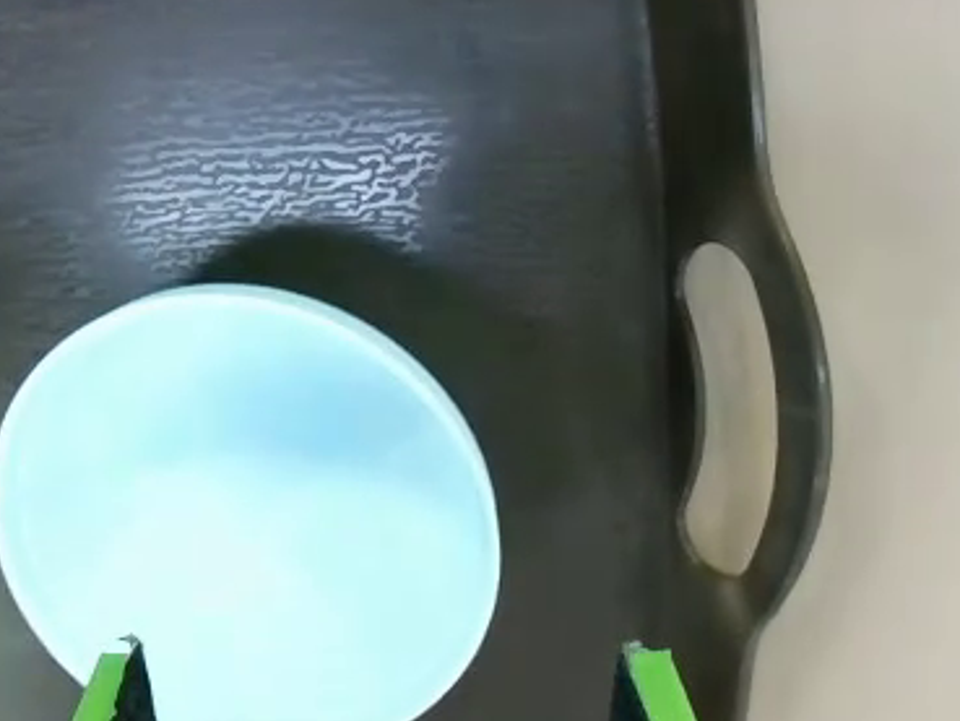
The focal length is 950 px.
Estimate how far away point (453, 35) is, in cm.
20.4
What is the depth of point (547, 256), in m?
0.221
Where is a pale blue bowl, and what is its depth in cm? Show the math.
Position in the image: (240, 521)
Edges: (26, 377), (473, 659)
Apparent span = √((473 − 26)² + (659 − 377)²) = 529 px
Physical span ≈ 11.2 cm
Depth = focal length × physical span ÷ apparent span = 950 × 11.2 ÷ 529 = 20.1 cm
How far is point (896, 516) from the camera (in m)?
0.236
